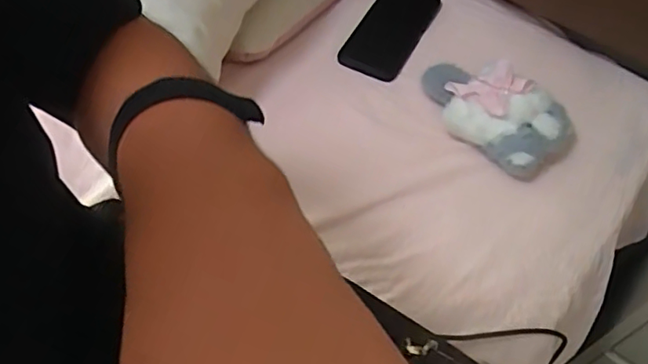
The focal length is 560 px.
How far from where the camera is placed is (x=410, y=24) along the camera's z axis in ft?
2.422

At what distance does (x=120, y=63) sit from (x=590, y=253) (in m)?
0.483

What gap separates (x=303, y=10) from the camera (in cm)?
74.0

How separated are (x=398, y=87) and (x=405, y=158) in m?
0.111

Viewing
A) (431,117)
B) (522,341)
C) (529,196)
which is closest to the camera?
(522,341)

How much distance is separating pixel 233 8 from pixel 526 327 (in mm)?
435

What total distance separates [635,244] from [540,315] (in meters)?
0.315

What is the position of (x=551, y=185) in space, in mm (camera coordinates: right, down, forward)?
(248, 4, 600)

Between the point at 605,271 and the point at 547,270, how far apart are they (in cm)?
9.3

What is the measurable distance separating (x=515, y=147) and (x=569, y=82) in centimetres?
16.9

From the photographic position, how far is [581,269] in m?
0.564

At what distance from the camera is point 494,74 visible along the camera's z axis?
609 millimetres

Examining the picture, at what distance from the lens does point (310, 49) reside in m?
0.712

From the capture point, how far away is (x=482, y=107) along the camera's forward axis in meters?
0.606

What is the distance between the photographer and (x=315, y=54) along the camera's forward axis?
71.2cm

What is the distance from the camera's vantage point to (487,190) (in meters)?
0.591

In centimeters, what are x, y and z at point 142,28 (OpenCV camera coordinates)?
(-10.4, -8.8, 32.8)

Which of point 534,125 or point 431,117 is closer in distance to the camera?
point 534,125

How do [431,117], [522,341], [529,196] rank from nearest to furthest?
1. [522,341]
2. [529,196]
3. [431,117]

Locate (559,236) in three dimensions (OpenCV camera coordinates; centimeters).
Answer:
(24.5, 5.7, 57.1)

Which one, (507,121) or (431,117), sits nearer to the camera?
(507,121)

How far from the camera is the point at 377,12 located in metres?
0.752

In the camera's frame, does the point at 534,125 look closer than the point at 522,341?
No
